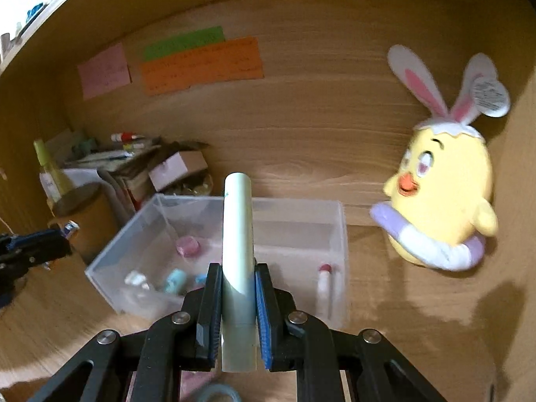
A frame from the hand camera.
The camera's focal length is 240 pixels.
the depth move for the yellow bunny plush seen at (436,218) to reach the pale tube seen at (238,348), relative to the camera, is closer
The yellow bunny plush seen at (436,218) is placed, relative to the pale tube seen at (238,348), to the right in this shot.
The vertical direction in the picture that takes the yellow bunny plush seen at (436,218) to the pale tube seen at (238,348) is down.
